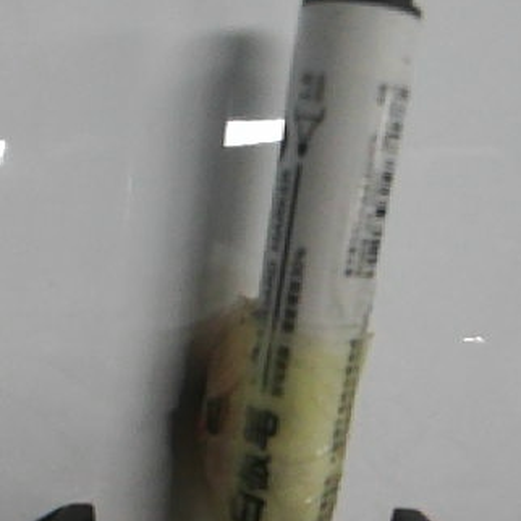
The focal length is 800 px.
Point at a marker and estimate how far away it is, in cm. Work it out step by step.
Pixel: (275, 426)
Opposite edges: (223, 351), (357, 377)
Size in the image = √((357 − 223)² + (377 − 351)²) = 136 px
Physical size ≈ 2.0 cm
Depth = focal length × physical size / size in the image = 800 × 2.0 / 136 = 11.8 cm
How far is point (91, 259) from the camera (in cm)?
11.1
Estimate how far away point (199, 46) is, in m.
0.112
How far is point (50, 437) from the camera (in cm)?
11.4
